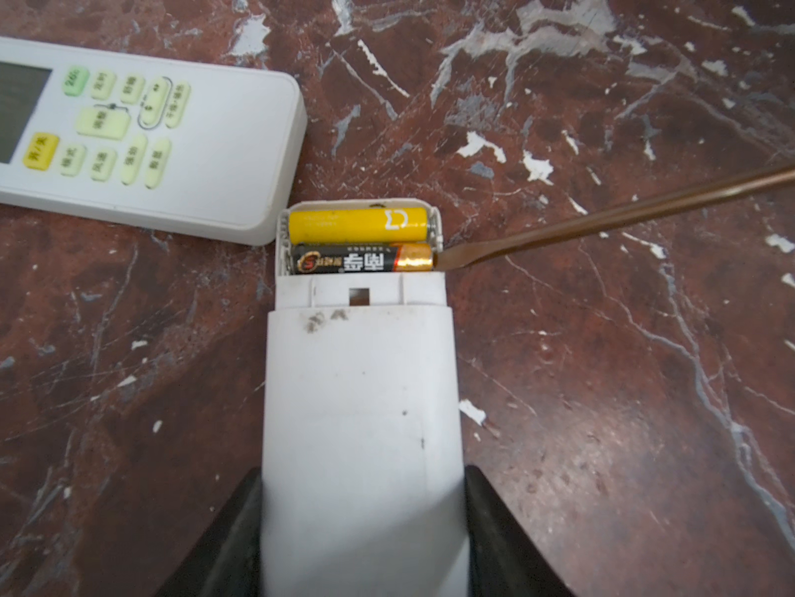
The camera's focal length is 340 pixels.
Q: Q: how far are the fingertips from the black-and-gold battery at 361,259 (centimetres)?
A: roughly 6 cm
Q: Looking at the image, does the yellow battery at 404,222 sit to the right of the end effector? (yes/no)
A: yes
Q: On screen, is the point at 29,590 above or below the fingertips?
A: below
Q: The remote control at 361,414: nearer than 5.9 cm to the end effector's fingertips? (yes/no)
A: yes
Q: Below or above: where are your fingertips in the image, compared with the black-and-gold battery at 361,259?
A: below
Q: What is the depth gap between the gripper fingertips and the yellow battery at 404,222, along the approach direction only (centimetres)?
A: roughly 4 cm
